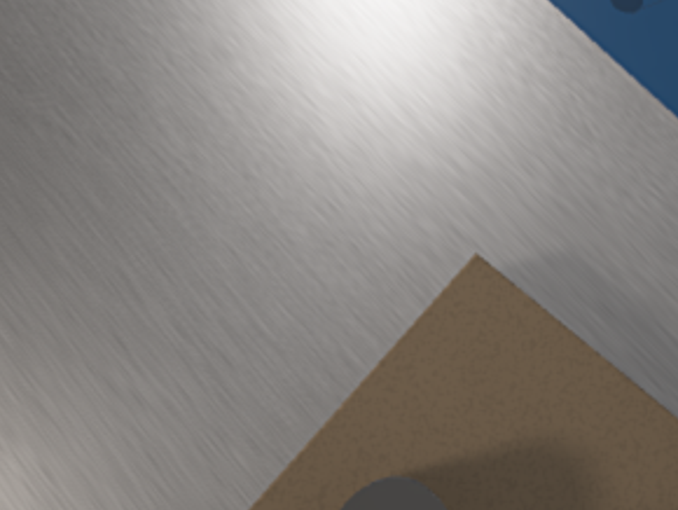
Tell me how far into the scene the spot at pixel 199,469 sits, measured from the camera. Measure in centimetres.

21.2 centimetres.

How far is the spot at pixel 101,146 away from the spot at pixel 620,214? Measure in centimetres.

Straight line: 18.1 centimetres.

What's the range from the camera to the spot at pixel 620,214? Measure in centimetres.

22.2 centimetres from the camera.

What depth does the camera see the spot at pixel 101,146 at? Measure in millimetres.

That's 248 millimetres.

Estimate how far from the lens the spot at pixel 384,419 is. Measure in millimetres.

It's roughly 183 millimetres from the lens.

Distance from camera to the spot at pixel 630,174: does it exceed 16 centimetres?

Yes

